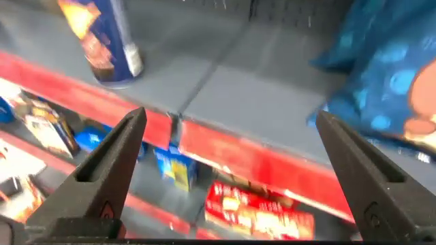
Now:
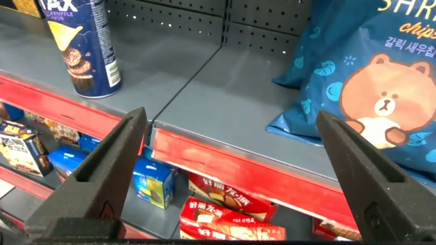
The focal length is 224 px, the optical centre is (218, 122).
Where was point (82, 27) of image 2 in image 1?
[99, 12]
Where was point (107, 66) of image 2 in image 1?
[128, 54]
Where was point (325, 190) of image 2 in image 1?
hidden
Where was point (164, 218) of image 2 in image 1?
[189, 199]
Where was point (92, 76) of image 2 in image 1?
[113, 66]
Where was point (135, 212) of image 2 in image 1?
[159, 193]
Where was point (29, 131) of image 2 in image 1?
[57, 115]
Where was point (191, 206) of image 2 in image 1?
[216, 191]
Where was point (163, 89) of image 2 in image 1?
[188, 76]
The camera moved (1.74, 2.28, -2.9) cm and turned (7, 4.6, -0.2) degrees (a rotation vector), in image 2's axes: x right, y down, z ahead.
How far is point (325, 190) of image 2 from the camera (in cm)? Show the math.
In image 1: hidden, so can't triangulate
Depth ~ 23.5 cm
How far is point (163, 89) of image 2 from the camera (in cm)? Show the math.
In image 1: (188, 76)
Lens distortion: small
Corrected for the turn = (188, 76) rotated by (-7, -4.6, 0.2) degrees = (170, 103)
Parallax in y = 103 - 89 = 14 px
Pixels from centre = 103 - 122 = -19 px
Depth = (focal length * move down - pixels from centre * move ahead) / parallax = (224 * 2.28 - (-19) * (-2.9)) / 14 = (510.72 - 55.1) / 14 = 455.62 / 14 = 32.5 cm
